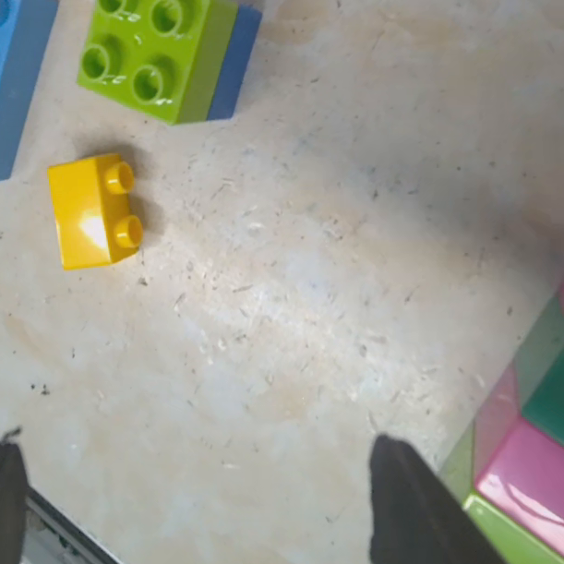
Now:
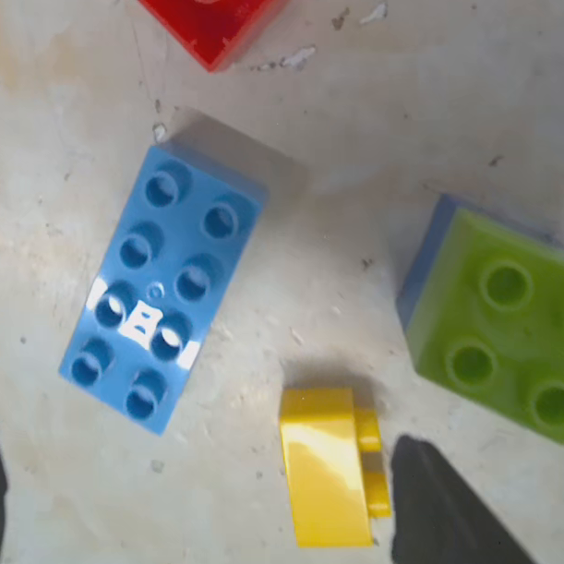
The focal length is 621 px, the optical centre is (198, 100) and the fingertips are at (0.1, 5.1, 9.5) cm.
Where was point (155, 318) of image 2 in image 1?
out of view
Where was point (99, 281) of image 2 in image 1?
out of view
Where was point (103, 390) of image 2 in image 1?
out of view
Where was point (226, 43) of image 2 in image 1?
out of view
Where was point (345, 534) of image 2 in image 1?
[93, 256]
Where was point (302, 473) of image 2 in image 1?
[62, 210]
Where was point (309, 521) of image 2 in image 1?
[69, 248]
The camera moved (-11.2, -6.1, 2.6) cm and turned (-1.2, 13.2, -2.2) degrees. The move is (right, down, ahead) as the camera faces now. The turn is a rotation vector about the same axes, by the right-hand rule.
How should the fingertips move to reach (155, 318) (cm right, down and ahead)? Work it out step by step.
Match in image 1: out of view, so can't triangulate
Depth by eye ≈ 15.8 cm
Right of the camera ≈ -1.1 cm
Down from the camera ≈ 5.2 cm
From the fingertips = (right, down, depth) − fingertips = (-1.1, 5.2, 15.8) − (0.1, 5.1, 9.5) = (-1.2, 0.1, 6.3) cm
Would closing now pinch that exact spot? no
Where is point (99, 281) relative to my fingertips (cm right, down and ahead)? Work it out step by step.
Match in image 1: out of view, so can't triangulate
Depth by eye ≈ 16.2 cm
Right of the camera ≈ -2.6 cm
Down from the camera ≈ 4.4 cm
From the fingertips = (right, down, depth) − fingertips = (-2.6, 4.4, 16.2) − (0.1, 5.1, 9.5) = (-2.7, -0.7, 6.7) cm
Would closing now pinch that exact spot? no
